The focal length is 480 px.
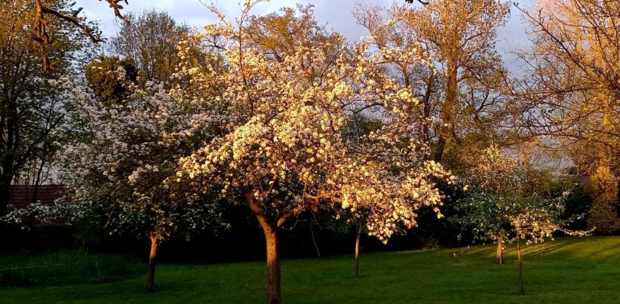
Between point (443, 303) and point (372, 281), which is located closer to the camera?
point (443, 303)

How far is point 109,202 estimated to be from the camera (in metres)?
17.2

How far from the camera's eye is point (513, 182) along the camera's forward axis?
85.1ft

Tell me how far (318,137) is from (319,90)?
3.44ft

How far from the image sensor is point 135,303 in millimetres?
15741

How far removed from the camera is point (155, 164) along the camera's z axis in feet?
37.5

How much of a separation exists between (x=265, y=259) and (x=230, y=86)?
65.8 ft

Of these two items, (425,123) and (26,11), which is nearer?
(425,123)

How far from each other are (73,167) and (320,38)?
26359 mm

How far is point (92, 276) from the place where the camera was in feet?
70.2

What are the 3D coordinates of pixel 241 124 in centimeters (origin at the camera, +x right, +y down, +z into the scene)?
(-176, -70, 1226)

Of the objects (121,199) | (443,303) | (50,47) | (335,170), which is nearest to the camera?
(335,170)

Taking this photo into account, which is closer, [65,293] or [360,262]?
[65,293]

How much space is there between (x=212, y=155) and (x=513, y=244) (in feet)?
98.3

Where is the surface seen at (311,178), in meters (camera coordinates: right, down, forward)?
(0.02, 0.60, 10.69)

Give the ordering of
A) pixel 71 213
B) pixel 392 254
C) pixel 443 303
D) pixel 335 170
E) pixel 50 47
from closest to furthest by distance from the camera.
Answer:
1. pixel 335 170
2. pixel 443 303
3. pixel 71 213
4. pixel 50 47
5. pixel 392 254

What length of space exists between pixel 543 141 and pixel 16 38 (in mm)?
26050

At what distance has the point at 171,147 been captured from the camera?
452 inches

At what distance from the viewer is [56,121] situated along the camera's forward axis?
85.0 feet

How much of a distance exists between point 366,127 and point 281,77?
21.9 metres

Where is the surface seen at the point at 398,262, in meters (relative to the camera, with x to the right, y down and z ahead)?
(5.25, 6.58, 28.43)

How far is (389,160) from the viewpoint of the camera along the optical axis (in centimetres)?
1287

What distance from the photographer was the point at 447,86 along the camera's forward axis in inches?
1406
